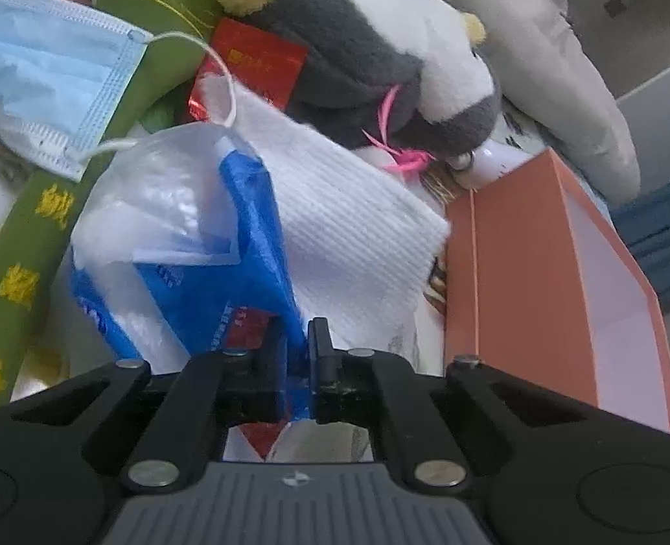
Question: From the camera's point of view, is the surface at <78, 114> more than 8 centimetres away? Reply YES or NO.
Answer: YES.

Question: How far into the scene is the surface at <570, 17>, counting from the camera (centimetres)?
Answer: 173.7 centimetres or so.

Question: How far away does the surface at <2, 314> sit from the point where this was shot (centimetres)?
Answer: It's about 14.3 centimetres away.

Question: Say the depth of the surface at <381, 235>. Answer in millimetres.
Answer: I'd estimate 239 millimetres.

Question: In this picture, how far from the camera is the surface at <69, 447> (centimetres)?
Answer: Estimated at 6.1 centimetres.

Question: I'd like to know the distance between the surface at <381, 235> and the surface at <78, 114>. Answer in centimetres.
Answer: Around 15.3 centimetres.

